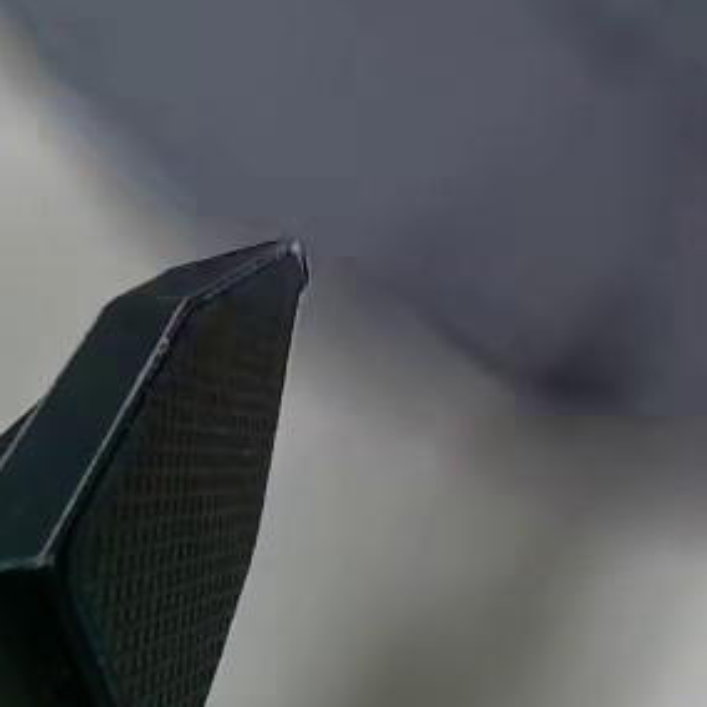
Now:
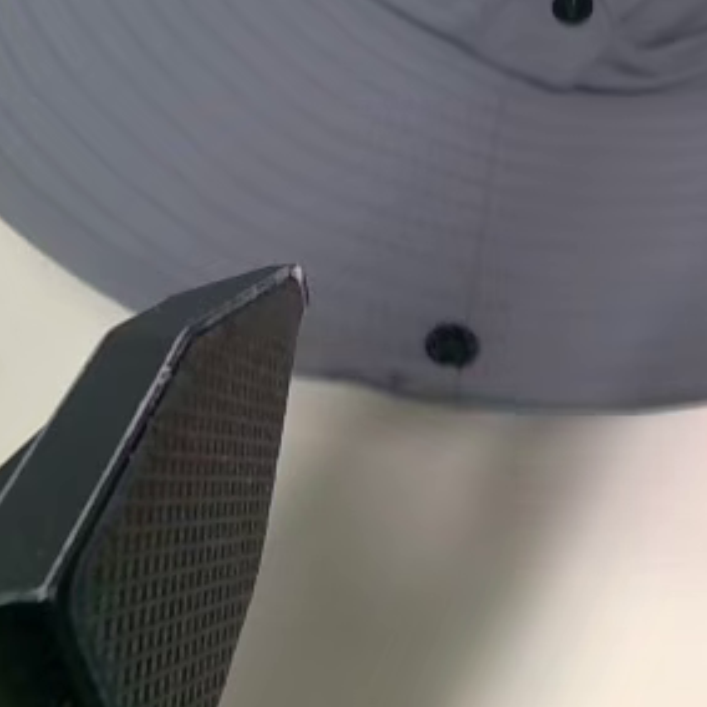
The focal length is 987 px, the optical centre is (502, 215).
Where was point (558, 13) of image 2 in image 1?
moved
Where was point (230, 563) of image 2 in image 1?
on the gripper
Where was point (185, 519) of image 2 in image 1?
on the gripper
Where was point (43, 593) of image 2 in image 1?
on the gripper
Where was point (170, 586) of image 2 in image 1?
on the gripper
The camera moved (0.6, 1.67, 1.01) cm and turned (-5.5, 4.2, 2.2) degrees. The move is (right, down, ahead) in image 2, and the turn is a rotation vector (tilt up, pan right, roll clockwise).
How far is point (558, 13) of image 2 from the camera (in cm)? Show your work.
Same point in image 1: it moved, so can't triangulate
Estimated depth ≈ 19.2 cm
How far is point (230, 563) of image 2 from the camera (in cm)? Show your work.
Same point in image 1: it moves with the camera, so can't triangulate
Estimated depth ≈ 7.9 cm
